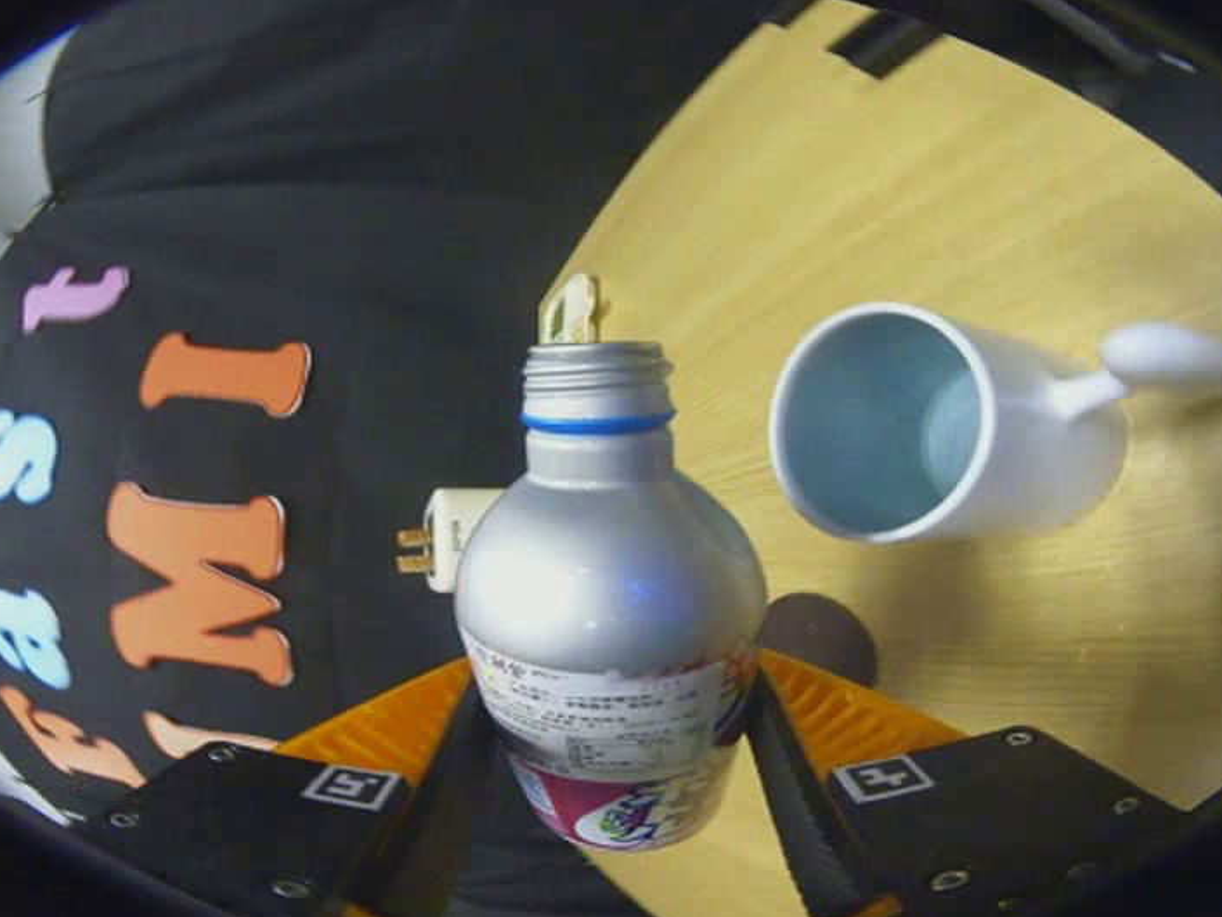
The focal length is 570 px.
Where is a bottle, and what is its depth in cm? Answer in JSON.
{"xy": [609, 602], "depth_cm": 8.7}
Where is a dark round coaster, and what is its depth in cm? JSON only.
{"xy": [810, 628], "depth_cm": 21.1}
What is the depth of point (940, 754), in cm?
6.6
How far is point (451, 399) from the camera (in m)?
0.672
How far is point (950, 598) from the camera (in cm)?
15.5
